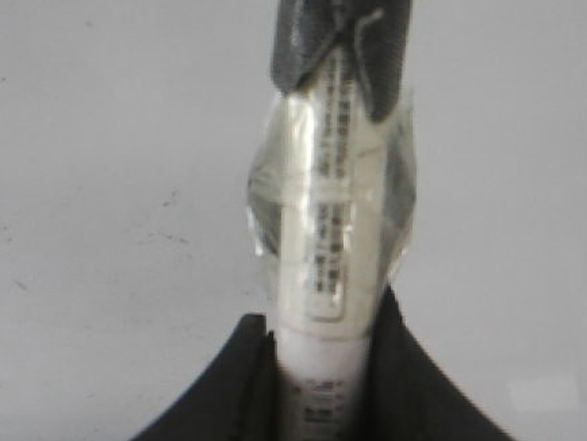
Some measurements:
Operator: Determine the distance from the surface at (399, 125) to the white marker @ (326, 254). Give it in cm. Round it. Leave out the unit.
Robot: 2
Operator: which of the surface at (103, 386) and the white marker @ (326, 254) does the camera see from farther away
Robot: surface at (103, 386)
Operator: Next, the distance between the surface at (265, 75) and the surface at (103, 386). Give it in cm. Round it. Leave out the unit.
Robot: 13
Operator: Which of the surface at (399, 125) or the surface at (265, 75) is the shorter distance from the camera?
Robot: surface at (399, 125)
